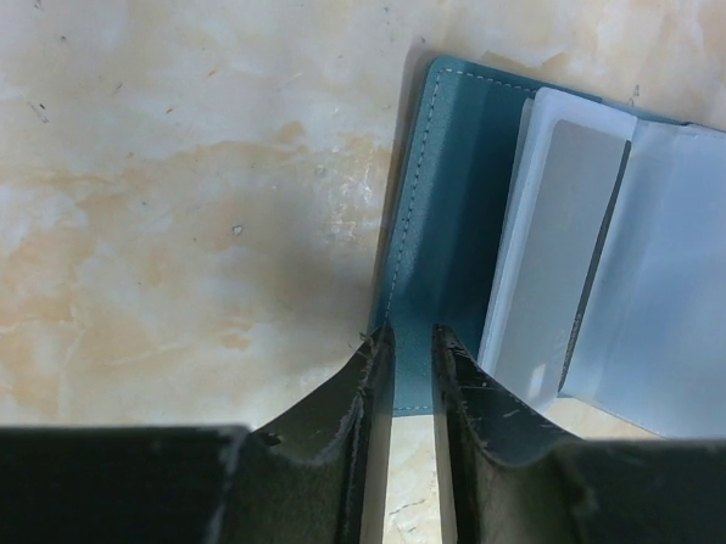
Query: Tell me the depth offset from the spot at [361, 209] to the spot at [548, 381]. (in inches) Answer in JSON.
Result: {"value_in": 1.2}
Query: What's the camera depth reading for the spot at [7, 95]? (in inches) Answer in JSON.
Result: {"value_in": 4.1}
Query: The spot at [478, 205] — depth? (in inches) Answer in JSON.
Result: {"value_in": 5.8}
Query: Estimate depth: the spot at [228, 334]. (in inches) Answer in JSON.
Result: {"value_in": 5.4}
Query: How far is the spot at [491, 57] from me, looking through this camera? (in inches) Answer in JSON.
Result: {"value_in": 5.4}
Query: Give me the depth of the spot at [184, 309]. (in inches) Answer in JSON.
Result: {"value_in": 5.1}
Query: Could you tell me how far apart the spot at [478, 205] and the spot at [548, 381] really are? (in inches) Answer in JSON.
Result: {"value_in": 2.6}
